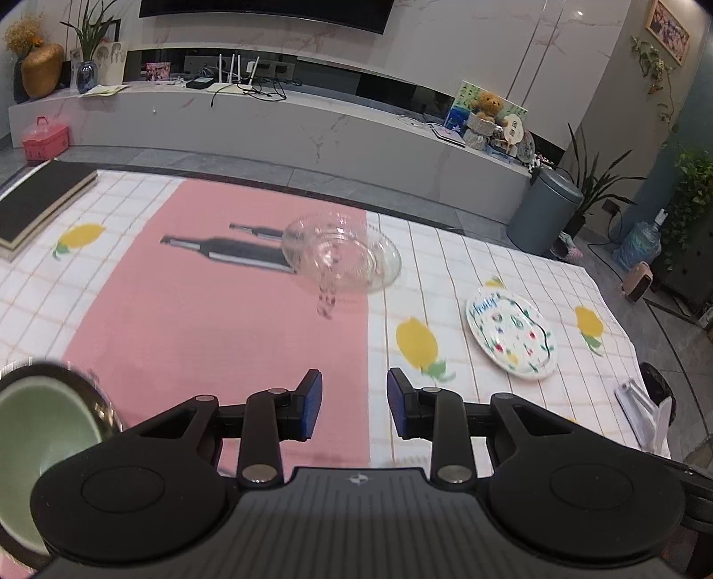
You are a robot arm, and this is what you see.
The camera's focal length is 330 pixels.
[request] State how much farther from the camera the spot at pixel 475,156 is than the pink cloth located at 214,321.
[reply] Depth difference is 106.1 centimeters.
[request] Okay, the spot at pixel 178,316 versus the spot at pixel 629,389: which one's closer to the camera?
[reply] That would be the spot at pixel 178,316.
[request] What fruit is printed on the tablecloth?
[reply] Lemons
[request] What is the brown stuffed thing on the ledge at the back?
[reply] A teddy bear
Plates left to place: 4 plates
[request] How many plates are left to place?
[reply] 4 plates
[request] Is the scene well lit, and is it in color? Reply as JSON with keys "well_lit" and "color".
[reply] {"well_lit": true, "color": true}
